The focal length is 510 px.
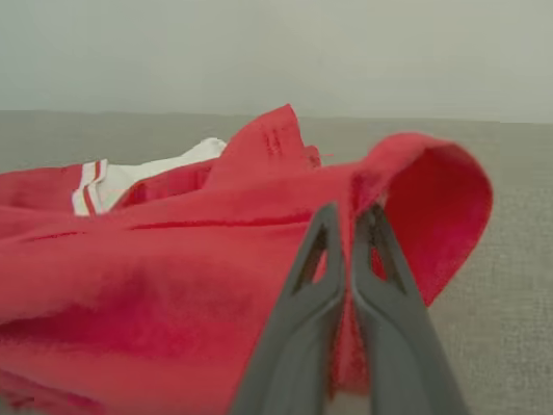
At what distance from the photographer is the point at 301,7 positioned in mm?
598

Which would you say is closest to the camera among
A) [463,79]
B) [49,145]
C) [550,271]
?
[550,271]

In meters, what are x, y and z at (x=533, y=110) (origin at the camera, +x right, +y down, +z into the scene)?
(0.301, -0.114, 0.554)

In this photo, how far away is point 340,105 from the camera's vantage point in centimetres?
64.3

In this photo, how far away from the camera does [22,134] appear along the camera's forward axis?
506mm

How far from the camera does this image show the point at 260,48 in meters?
0.642

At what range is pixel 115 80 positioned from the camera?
74.4 cm

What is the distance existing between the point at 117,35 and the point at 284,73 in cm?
22.8

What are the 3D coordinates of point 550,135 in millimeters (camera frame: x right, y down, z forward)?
(216, -57, 372)

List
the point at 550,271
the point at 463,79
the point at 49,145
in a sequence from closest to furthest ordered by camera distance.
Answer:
the point at 550,271
the point at 49,145
the point at 463,79

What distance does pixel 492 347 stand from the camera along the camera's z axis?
217 mm

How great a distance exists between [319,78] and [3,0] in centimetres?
44.2

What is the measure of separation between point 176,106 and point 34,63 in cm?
21.5

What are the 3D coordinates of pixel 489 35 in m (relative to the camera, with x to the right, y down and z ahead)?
(0.237, -0.193, 0.535)

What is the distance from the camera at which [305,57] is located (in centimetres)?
62.7

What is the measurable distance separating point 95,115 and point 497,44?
0.431 m

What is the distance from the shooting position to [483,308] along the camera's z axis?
23.6cm

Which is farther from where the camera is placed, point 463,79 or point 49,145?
point 463,79

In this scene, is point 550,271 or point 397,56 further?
point 397,56

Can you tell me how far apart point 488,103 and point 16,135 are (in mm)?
492

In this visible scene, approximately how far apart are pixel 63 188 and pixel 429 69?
41.1 cm

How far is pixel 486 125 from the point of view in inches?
16.42
